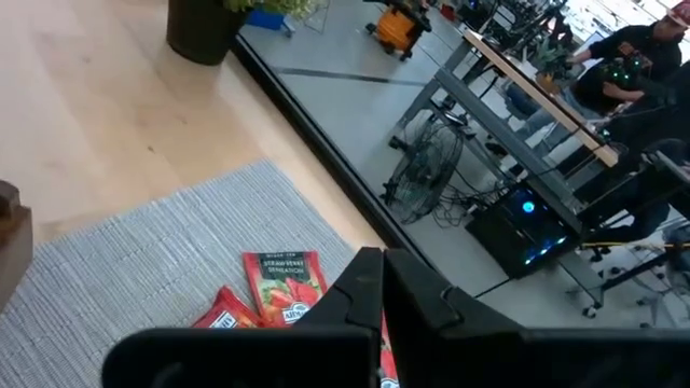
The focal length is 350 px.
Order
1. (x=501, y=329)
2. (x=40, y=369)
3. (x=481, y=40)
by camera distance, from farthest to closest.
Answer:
1. (x=481, y=40)
2. (x=40, y=369)
3. (x=501, y=329)

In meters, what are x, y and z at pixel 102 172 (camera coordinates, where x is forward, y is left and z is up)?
(0.247, 0.174, 0.017)

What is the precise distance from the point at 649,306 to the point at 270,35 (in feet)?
12.19

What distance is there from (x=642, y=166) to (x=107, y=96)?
271.0cm

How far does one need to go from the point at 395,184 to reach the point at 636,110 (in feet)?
5.41

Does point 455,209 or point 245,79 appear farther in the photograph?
point 455,209

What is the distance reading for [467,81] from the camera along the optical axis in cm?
265.6

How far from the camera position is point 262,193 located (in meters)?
0.32

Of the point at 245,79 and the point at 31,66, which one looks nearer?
the point at 31,66

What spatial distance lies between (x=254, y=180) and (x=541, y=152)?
2.46m

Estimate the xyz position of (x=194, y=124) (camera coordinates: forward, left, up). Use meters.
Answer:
(0.328, 0.144, 0.068)

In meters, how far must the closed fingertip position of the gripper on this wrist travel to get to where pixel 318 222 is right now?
0.23

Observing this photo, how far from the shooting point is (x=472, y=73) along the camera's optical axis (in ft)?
8.72

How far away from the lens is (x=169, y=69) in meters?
0.36

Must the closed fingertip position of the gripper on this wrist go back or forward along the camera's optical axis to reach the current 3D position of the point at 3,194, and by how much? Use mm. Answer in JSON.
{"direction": "forward", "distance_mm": 43}

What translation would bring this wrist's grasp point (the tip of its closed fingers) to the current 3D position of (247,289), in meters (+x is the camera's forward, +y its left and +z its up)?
(0.140, 0.082, -0.048)

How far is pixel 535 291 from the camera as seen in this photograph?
2.14 metres

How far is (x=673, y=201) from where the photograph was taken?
6.615 feet

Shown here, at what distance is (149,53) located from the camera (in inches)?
14.09

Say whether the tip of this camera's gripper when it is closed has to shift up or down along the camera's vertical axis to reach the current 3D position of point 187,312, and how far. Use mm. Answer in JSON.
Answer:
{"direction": "down", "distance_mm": 54}

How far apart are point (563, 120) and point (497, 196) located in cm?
57.7

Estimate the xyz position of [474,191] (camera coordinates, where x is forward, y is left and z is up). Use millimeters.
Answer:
(2439, -897, 37)

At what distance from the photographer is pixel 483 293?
1848 mm

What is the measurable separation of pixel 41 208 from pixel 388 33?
3.84 meters

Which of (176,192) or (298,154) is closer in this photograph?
(176,192)

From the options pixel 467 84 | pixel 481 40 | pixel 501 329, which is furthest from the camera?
pixel 467 84

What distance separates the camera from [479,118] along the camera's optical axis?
2.40 meters
